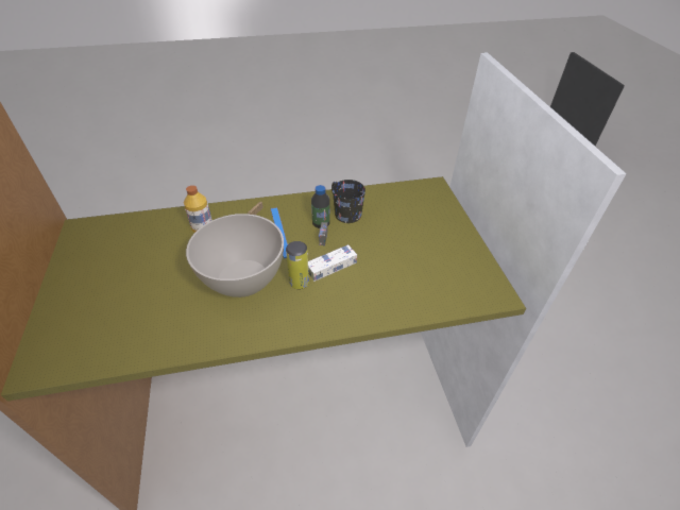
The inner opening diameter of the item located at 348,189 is 9.6 cm.
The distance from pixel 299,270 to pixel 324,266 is 9.5 cm.
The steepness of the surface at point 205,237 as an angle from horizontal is 78°.
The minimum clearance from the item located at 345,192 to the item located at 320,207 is 1.7 cm.
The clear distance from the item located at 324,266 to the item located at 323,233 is 5.9 cm.
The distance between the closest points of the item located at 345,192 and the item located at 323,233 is 6.1 cm.
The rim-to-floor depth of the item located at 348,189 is 9.4 cm.
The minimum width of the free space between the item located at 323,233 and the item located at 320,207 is 1.6 cm.
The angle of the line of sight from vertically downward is 45°.
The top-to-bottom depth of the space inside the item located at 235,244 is 12.2 cm.
